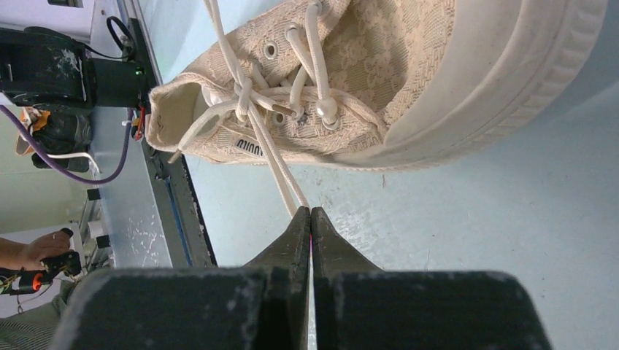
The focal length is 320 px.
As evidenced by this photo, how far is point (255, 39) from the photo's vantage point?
16.3cm

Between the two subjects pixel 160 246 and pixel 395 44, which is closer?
pixel 395 44

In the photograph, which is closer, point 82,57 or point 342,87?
point 342,87

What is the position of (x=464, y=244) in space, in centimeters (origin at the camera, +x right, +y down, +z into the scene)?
(7.5, 3.4, 15.4)

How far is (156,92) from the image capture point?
20.6 cm

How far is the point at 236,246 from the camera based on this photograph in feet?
1.040

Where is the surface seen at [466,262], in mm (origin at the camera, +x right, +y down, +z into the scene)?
(76, 43, 155)

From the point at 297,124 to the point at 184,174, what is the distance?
0.911 ft

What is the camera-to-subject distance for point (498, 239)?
5.63 inches

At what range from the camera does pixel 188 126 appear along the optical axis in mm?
220

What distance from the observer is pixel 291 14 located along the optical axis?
15.0cm

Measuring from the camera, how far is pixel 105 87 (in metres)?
0.398

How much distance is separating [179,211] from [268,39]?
1.024 feet

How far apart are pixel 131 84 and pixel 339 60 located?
1.214ft

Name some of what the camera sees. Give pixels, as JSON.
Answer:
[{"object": "shoe", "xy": [350, 88]}]

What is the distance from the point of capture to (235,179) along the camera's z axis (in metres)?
0.305

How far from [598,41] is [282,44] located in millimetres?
127
